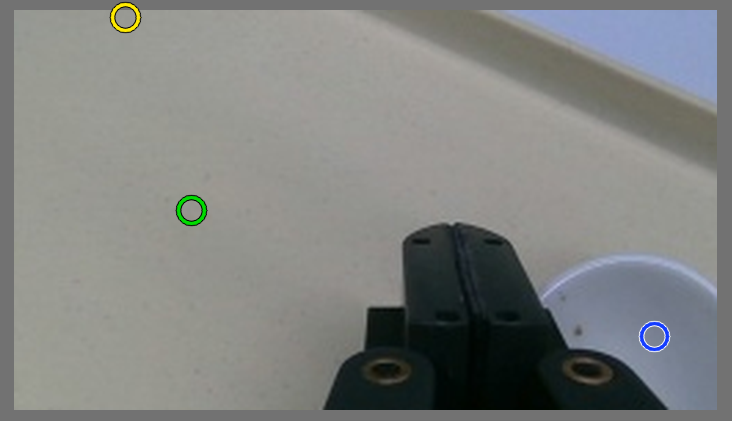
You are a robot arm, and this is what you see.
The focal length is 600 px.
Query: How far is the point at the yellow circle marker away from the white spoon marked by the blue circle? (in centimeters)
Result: 15.6 centimeters.
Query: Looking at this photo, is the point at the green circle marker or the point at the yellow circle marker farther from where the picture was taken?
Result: The point at the yellow circle marker.
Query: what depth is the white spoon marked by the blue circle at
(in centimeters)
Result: 10.8 centimeters.
